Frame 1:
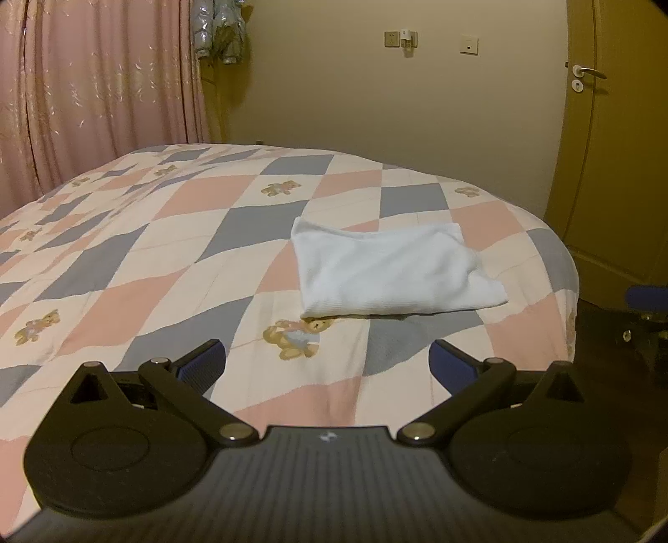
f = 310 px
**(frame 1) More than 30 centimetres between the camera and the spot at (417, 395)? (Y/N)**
N

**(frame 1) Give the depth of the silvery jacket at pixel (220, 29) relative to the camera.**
150.5 centimetres

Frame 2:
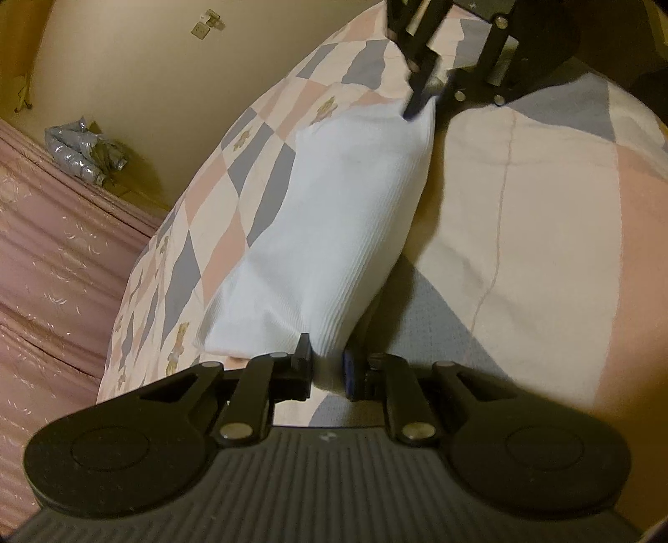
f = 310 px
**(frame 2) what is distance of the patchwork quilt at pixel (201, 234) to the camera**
51.1 centimetres

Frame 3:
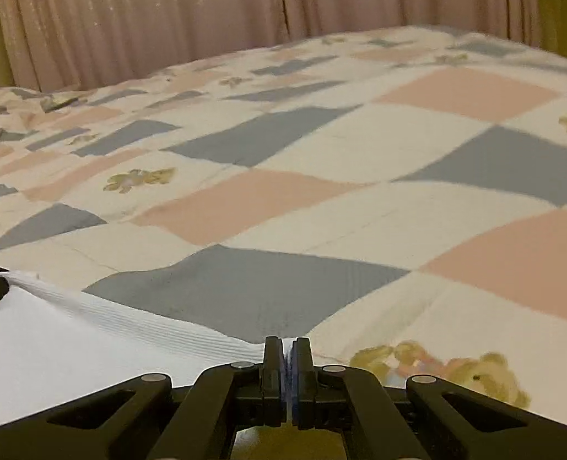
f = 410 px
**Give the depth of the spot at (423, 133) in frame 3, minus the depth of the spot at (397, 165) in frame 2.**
21.4 centimetres

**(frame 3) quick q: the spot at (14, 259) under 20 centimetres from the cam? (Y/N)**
N

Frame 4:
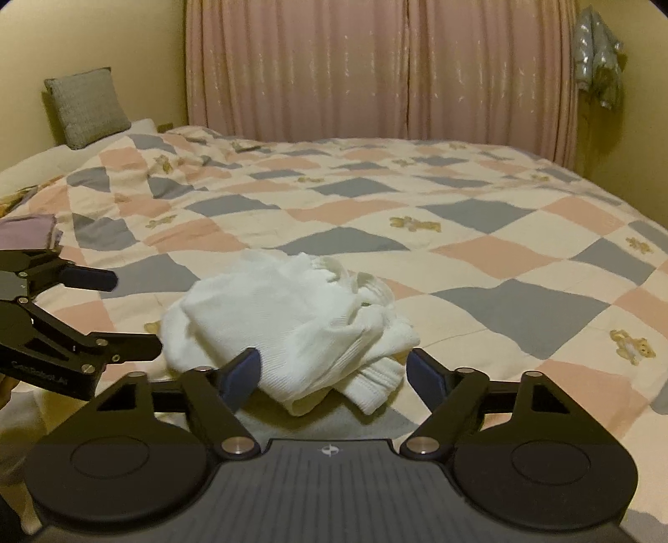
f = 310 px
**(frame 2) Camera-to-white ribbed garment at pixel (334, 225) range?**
17.0 centimetres

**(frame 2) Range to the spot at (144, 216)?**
204.2 centimetres

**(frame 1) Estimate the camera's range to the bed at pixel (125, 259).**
39.8 centimetres

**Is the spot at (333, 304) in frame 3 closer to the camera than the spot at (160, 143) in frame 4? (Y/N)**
Y

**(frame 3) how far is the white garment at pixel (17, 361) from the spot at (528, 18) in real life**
232.0 centimetres

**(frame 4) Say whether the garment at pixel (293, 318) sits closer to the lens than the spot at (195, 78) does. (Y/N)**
Y

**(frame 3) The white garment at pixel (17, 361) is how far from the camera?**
17.7 centimetres

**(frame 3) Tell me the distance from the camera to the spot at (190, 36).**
181.0 centimetres

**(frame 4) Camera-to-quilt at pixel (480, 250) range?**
40.9 centimetres

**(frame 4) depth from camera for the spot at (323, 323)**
20.5 centimetres

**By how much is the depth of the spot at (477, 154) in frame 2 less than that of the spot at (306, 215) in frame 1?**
34.3 centimetres

